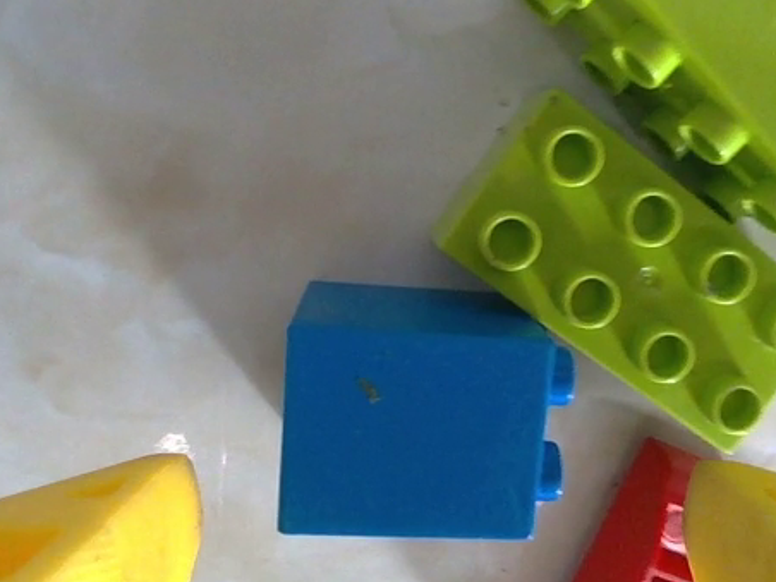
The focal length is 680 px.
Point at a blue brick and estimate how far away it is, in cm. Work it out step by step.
Location: (414, 412)
Edge pixels: (284, 407), (546, 419)
Apparent span = √((546 - 284)² + (419 - 407)²) = 262 px
Physical span ≈ 3.8 cm
Depth = focal length · physical span / apparent span = 680 · 3.8 / 262 = 9.9 cm
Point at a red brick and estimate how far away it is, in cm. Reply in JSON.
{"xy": [629, 575], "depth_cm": 11.8}
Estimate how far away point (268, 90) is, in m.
0.12
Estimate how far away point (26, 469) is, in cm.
12.5
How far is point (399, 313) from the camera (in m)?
0.11
